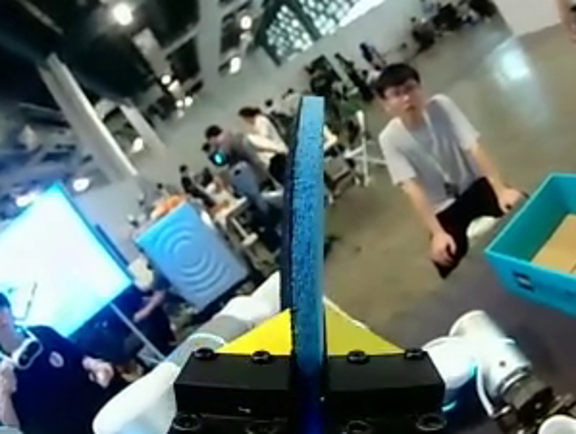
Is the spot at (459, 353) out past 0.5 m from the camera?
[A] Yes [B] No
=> A
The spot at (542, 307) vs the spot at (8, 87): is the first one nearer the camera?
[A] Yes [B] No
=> A
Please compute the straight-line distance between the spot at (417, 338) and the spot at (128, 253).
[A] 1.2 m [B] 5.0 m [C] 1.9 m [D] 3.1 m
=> B
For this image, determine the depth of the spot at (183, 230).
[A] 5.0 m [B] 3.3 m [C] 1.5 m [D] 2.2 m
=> B
